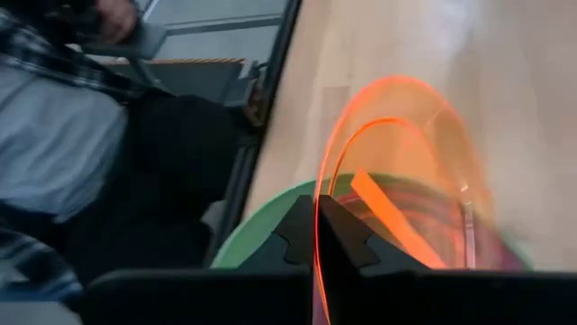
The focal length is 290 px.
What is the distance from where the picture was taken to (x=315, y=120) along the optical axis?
13.38 inches

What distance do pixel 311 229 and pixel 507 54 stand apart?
1.213 feet

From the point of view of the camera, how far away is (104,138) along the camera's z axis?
1.304 ft

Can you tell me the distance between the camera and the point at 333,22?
1.395ft

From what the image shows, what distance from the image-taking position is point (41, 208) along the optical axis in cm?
36.1

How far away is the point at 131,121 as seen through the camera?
0.438 metres

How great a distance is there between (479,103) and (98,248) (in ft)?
1.573

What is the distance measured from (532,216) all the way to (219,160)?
0.338m

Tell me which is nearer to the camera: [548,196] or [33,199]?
[548,196]

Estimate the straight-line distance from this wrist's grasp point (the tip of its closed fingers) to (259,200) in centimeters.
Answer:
20.4

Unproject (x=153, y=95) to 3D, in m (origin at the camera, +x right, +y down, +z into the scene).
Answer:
(-0.216, -0.106, 0.469)

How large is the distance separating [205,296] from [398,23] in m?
0.435

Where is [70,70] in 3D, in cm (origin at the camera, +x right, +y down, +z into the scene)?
(-29.2, -12.1, 38.9)

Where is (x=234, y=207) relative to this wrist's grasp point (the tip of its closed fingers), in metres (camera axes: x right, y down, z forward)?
(-0.066, 0.030, 0.199)

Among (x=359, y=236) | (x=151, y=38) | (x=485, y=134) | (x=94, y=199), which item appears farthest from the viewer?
(x=151, y=38)

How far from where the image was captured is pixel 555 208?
237mm

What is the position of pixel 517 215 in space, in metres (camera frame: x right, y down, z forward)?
(0.192, 0.045, 0.241)

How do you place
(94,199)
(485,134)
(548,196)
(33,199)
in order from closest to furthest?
1. (548,196)
2. (485,134)
3. (33,199)
4. (94,199)

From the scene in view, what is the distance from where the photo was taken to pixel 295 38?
42.5 centimetres

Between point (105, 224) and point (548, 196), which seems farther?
point (105, 224)

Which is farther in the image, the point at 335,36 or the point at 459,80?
the point at 335,36

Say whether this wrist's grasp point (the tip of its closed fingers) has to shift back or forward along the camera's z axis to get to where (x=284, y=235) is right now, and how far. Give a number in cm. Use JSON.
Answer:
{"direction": "back", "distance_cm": 3.8}

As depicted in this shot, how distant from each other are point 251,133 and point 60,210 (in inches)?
10.99

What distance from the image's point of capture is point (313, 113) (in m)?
0.346

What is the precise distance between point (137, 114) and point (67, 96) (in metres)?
0.089

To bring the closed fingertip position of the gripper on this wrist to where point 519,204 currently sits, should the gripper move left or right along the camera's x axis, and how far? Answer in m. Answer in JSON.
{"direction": "right", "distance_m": 0.186}

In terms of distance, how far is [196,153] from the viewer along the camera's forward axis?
408mm
